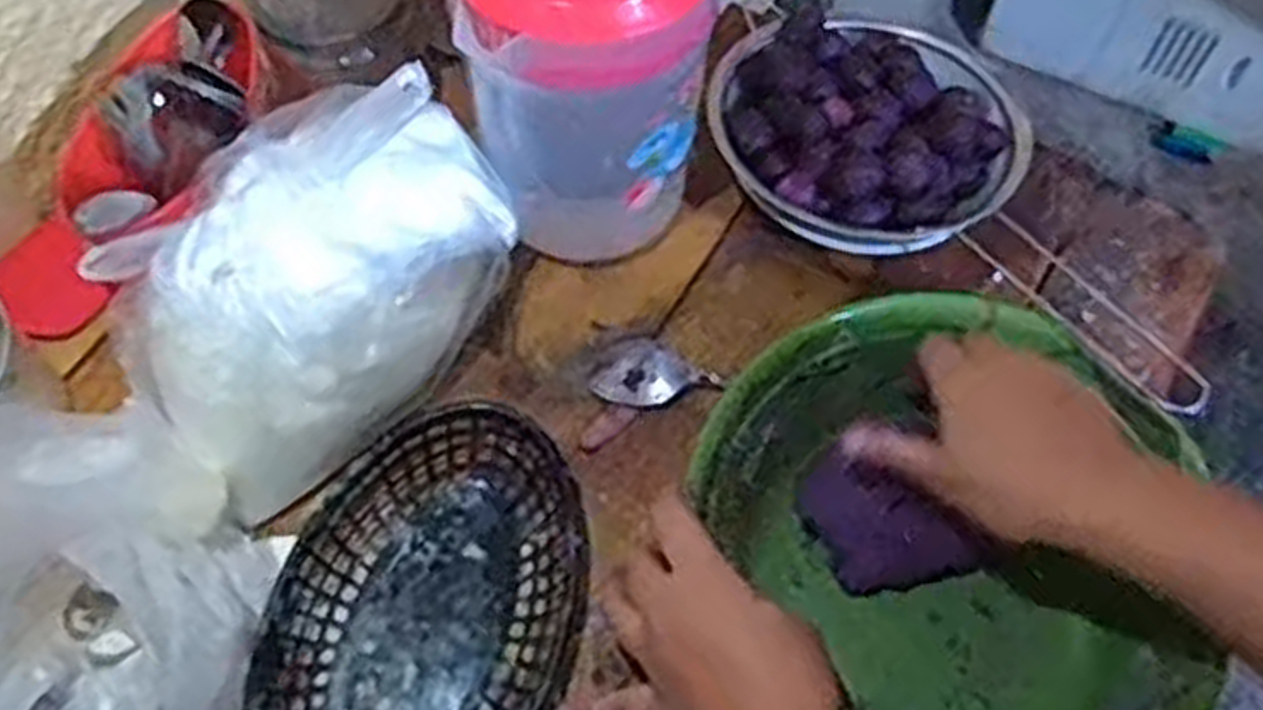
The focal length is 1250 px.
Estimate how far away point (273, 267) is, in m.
0.550
